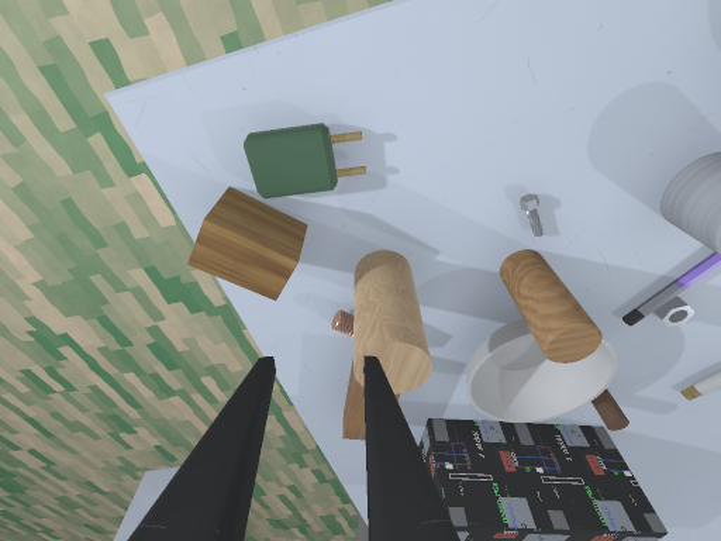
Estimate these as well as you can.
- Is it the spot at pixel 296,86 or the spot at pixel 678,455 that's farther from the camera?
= spot at pixel 678,455
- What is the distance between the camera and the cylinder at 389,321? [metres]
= 0.19
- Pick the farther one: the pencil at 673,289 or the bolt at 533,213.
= pencil
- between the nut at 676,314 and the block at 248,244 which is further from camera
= nut
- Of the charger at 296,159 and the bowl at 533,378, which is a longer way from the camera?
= bowl
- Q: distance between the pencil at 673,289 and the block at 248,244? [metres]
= 0.29
